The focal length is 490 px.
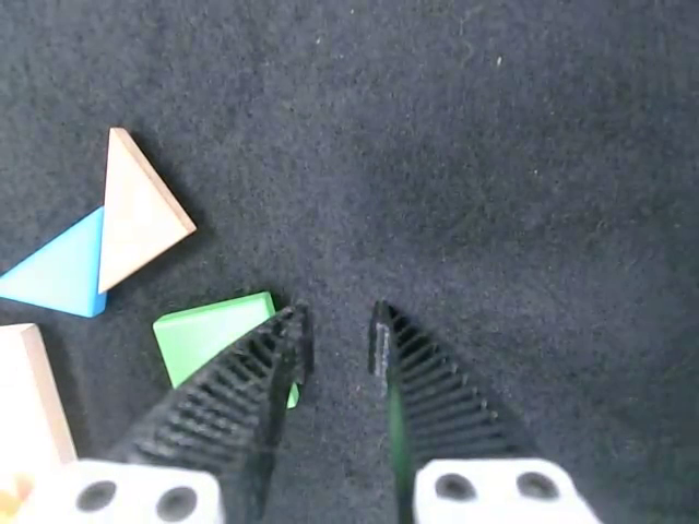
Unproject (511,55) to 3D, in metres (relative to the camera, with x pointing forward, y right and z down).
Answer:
(0.132, 0.044, -0.053)

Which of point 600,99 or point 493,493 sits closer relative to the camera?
point 493,493

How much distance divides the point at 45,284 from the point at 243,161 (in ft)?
0.229

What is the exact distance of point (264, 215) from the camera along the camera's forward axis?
5.76 inches

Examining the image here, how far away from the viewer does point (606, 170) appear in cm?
13.7

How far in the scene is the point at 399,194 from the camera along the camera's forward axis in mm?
142

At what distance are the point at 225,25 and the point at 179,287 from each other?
77 mm

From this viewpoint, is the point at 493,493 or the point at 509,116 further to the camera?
the point at 509,116

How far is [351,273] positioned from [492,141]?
0.055 m

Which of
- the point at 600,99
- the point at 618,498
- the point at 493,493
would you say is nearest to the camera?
the point at 493,493

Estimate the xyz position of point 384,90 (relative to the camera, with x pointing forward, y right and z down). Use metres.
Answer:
(0.136, 0.011, -0.045)

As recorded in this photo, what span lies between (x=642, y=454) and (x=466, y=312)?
0.242 feet

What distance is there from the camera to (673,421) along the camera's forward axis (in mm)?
154

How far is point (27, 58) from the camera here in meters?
0.140

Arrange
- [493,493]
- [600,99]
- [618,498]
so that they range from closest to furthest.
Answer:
[493,493] < [600,99] < [618,498]

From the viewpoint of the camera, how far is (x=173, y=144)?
143 mm

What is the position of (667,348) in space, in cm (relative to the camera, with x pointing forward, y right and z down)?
(14.8, 9.7, 2.8)

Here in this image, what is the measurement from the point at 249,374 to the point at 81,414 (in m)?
0.099

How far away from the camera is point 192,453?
3.23 inches

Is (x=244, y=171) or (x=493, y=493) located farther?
(x=244, y=171)

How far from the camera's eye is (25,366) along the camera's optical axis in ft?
0.523

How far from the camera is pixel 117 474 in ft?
0.247

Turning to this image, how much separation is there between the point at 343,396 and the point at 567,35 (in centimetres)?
12.1
